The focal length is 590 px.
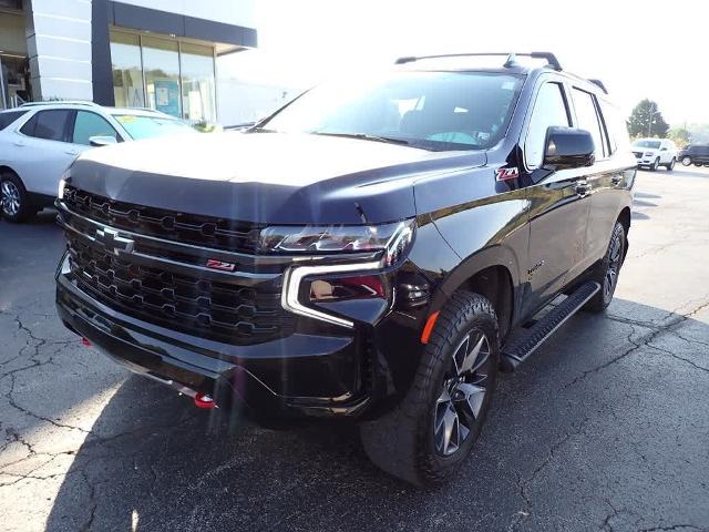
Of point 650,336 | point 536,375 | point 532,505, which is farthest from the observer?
point 650,336

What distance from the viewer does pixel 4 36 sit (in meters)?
16.0

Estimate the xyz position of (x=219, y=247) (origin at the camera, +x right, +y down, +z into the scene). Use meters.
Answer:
(-0.48, -0.07, 2.09)

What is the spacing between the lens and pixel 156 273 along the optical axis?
2.27 metres

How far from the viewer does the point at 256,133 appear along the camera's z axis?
348cm

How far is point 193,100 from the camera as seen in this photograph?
18719 millimetres

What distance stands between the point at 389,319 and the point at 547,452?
4.79 ft

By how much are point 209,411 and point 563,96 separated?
296 cm

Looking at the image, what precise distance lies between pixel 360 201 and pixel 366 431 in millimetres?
994

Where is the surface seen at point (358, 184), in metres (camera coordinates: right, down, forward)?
(0.01, -0.31, 2.20)

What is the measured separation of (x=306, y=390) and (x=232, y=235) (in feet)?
1.98

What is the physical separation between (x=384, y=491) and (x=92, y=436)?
4.94ft

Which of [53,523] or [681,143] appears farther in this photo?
[681,143]

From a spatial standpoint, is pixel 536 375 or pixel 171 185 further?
pixel 536 375

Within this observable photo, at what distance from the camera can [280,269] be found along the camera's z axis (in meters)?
2.01

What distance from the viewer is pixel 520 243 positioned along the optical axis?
9.72 feet

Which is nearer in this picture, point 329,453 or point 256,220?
point 256,220

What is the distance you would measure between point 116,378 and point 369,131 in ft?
6.97

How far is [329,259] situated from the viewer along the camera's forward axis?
201cm

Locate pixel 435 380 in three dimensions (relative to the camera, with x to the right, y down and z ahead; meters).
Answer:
(0.32, 0.45, 2.32)

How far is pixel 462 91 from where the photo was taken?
341cm

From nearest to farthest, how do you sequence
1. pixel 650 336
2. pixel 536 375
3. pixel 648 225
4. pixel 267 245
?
1. pixel 267 245
2. pixel 536 375
3. pixel 650 336
4. pixel 648 225

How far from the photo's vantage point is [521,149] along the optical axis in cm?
308
